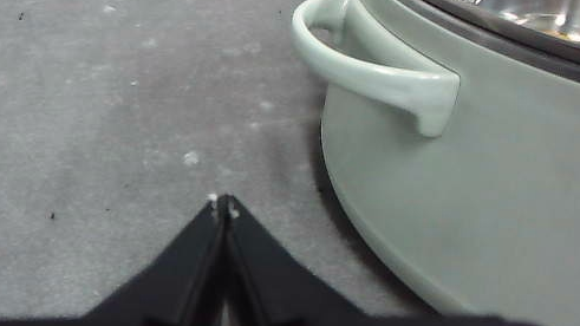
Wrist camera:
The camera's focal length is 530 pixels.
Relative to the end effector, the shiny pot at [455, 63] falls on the right.
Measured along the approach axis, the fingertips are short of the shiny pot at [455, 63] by 4.9 cm.
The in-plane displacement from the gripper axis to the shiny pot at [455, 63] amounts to 7.3 cm right and 2.5 cm up.
